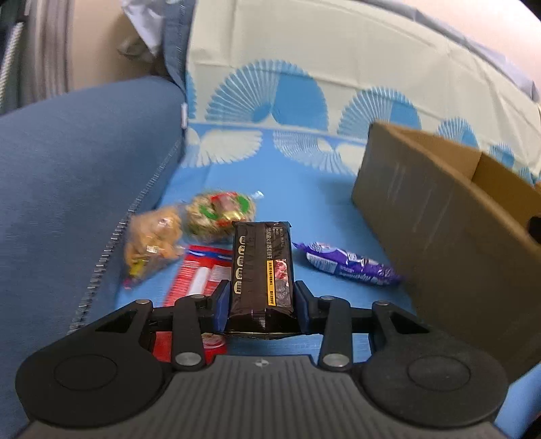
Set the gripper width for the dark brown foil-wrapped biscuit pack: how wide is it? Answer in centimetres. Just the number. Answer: 3.7
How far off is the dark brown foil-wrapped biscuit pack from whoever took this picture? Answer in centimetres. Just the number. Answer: 13.4
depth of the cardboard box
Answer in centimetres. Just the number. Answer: 17.2
